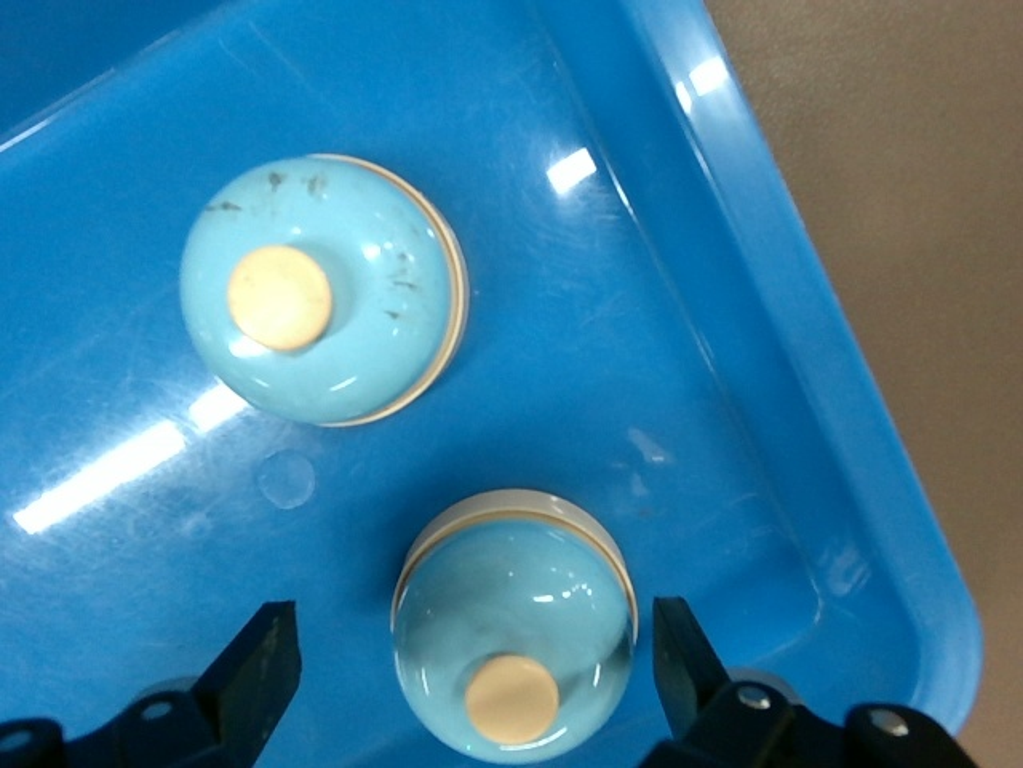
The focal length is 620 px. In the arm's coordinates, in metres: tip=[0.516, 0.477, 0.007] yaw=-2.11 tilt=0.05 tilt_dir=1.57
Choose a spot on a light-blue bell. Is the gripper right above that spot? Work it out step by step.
Light-blue bell: pixel (513, 639)
Going straight down, the gripper lands at: (474, 611)
Offset right in the image: about 0.011 m
Offset up in the image: about 0.010 m (as if seen from straight overhead; perspective puts the point's pixel below the landing spot)
Image right, in the arm's axes = (cos(yaw), sin(yaw)) = (cos(-2.11), sin(-2.11)) = (-0.513, -0.858)
Image up, in the arm's axes = (-sin(yaw), cos(yaw)) = (0.858, -0.513)
Move = offset right * image right + offset up * image up = 0.011 * (-0.513, -0.858) + 0.010 * (0.858, -0.513) = (0.003, -0.015) m
New position = tip + move = (0.516, 0.477) + (0.003, -0.015) = (0.519, 0.462) m
Distance to move = sqrt(0.003^2 + (-0.015)^2) = 0.015 m
Lined up (within 0.02 m)? 0.015 < 0.02, so yes
